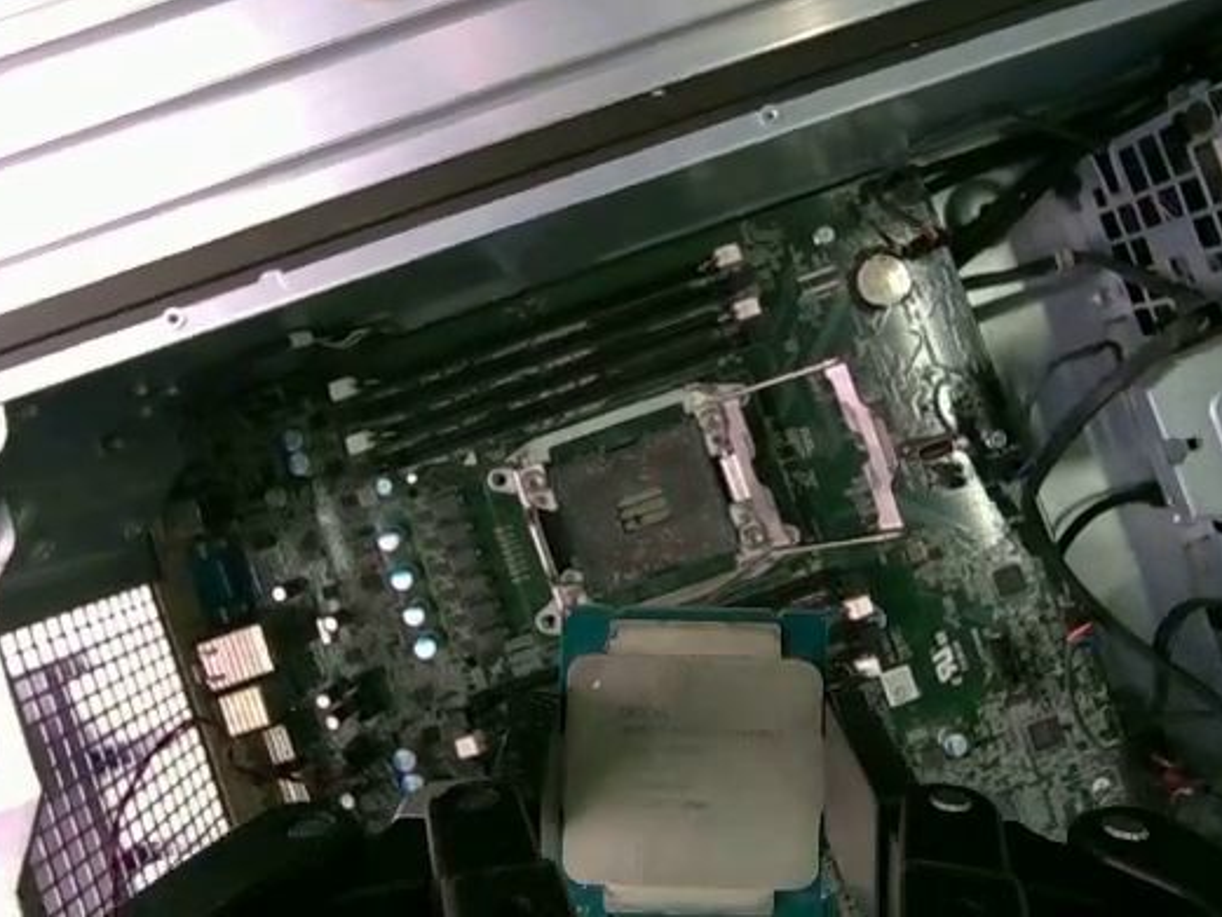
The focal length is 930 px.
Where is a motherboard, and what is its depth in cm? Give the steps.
Position in the image: (749, 411)
Endpoints: (221, 706), (1000, 498)
Size in the image = sqrt((1000 - 221)^2 + (706 - 498)^2) = 806 px
Real size ≈ 28.9 cm
Depth = focal length * real size / size in the image = 930 * 28.9 / 806 = 33.3 cm
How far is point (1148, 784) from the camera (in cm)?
34.1
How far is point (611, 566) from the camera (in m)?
0.344
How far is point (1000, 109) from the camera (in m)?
0.324
